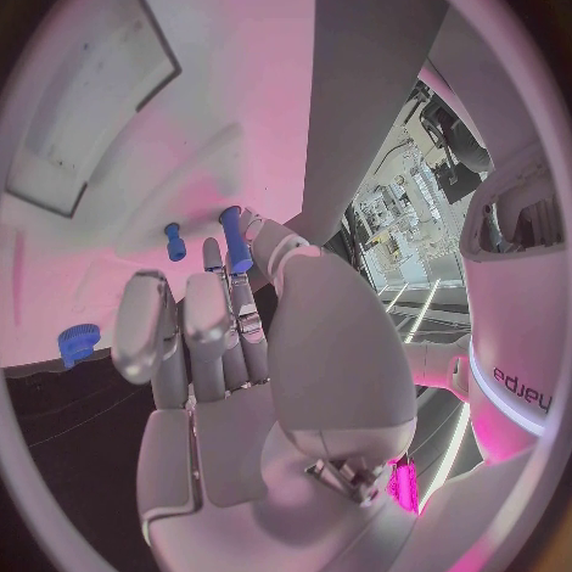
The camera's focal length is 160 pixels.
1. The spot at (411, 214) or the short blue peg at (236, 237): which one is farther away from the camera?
The spot at (411, 214)
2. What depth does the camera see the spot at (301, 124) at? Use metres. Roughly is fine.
Around 0.10 m
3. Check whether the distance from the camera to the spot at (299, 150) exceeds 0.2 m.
No
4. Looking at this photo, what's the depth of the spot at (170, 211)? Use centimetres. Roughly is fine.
Around 9 cm
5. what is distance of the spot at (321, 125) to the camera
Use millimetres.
Around 110 mm
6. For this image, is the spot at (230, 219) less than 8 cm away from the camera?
No
